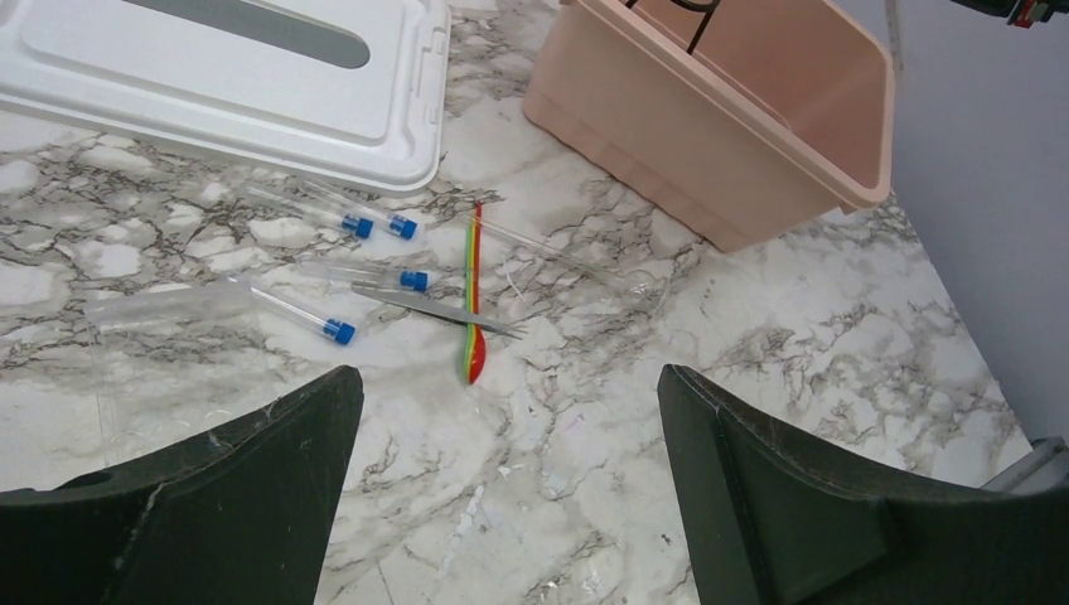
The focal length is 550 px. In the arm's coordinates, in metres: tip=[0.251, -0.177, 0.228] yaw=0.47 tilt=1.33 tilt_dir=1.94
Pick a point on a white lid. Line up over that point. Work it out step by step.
White lid: pixel (295, 85)
Where the gripper would land: (383, 479)
Gap right in the image ~ -0.096 m
Gap up in the image ~ 0.259 m
Image right, in the arm's axes = (cos(yaw), sin(yaw)) = (cos(0.47), sin(0.47)) = (0.892, 0.453)
Image up, in the arm's axes = (-sin(yaw), cos(yaw)) = (-0.453, 0.892)
Move = gap right * image right + gap up * image up = -0.096 * (0.892, 0.453) + 0.259 * (-0.453, 0.892) = (-0.203, 0.188) m
Target = tip + move = (0.251, -0.177) + (-0.203, 0.188) = (0.048, 0.011) m
Distance to move = sqrt((-0.203)**2 + 0.188**2) = 0.277 m
Lined up before moving (within 0.02 m)? 0.277 >= 0.02, so no
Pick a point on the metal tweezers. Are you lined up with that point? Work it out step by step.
Metal tweezers: pixel (410, 301)
Where the gripper would land: (383, 479)
Gap right in the image ~ 0.003 m
Gap up in the image ~ 0.117 m
Image right, in the arm's axes = (cos(yaw), sin(yaw)) = (cos(0.47), sin(0.47)) = (0.892, 0.453)
Image up, in the arm's axes = (-sin(yaw), cos(yaw)) = (-0.453, 0.892)
Move = gap right * image right + gap up * image up = 0.003 * (0.892, 0.453) + 0.117 * (-0.453, 0.892) = (-0.050, 0.106) m
Target = tip + move = (0.251, -0.177) + (-0.050, 0.106) = (0.201, -0.071) m
Distance to move = sqrt((-0.050)**2 + 0.106**2) = 0.117 m
Lined up (within 0.02 m)? 0.117 >= 0.02, so no
